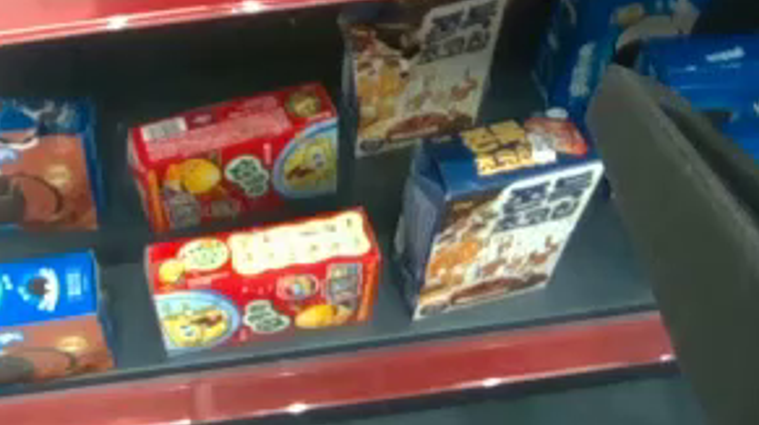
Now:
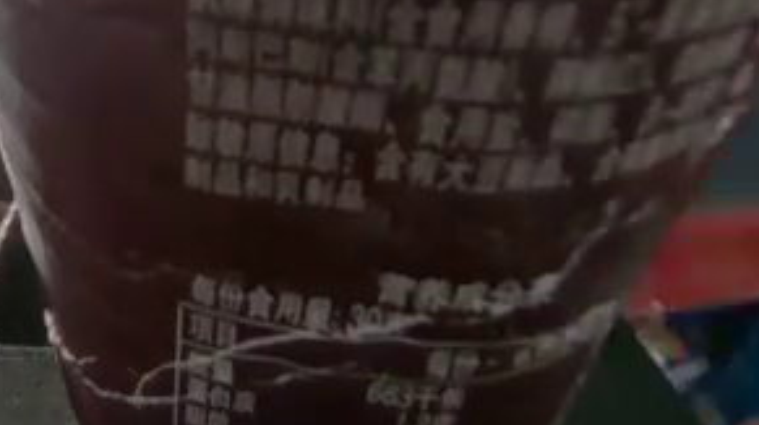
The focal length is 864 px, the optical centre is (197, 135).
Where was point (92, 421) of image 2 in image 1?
on the gripper
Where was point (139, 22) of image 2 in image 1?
moved
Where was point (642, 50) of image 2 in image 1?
moved
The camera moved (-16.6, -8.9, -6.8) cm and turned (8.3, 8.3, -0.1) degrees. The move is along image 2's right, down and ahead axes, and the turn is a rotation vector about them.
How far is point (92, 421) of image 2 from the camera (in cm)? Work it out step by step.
In image 1: it moves with the camera, so can't triangulate
Estimated depth ≈ 6.8 cm
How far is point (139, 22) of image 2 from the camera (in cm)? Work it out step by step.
In image 1: it moved, so can't triangulate
Estimated depth ≈ 4.2 cm
